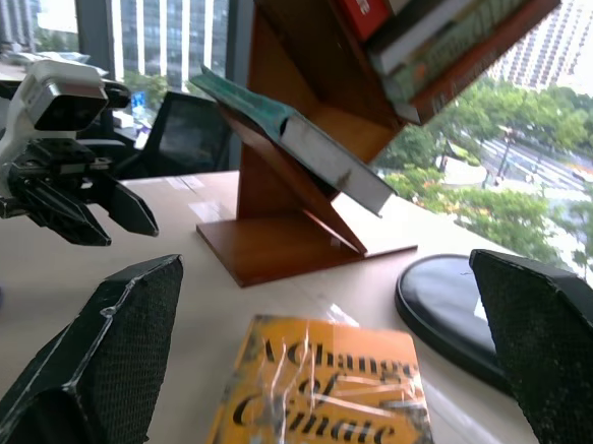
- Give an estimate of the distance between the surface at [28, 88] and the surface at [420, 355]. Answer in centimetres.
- 37.9 cm
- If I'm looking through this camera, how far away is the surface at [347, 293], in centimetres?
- 43.9 cm
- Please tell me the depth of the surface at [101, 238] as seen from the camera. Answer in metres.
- 0.287 m
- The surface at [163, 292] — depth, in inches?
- 3.5 in
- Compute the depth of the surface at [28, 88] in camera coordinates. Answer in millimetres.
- 283 mm
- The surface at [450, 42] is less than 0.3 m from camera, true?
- Nope
